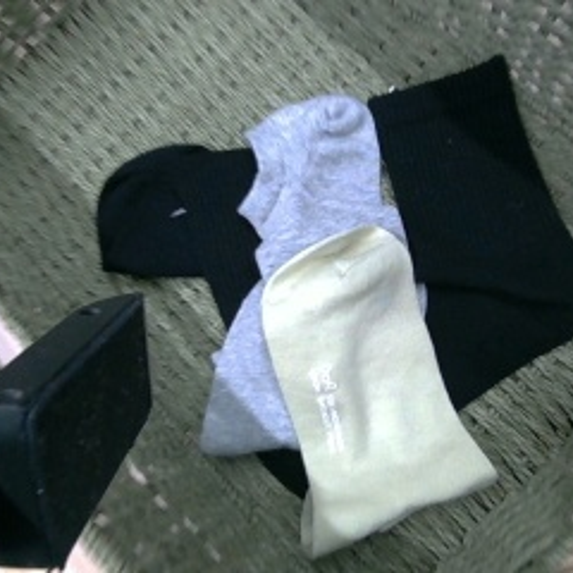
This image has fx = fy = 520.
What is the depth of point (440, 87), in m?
0.266
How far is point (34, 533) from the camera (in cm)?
6.4
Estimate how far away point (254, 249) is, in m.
0.262
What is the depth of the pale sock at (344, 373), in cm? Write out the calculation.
Actual size ≈ 12.1 cm
Opposite edges: (298, 256), (401, 515)
Apparent size = √((401 − 298)² + (515 − 256)²) = 279 px
Distance = focal length × actual size ÷ apparent size = 520 × 12.1 ÷ 279 = 22.6 cm
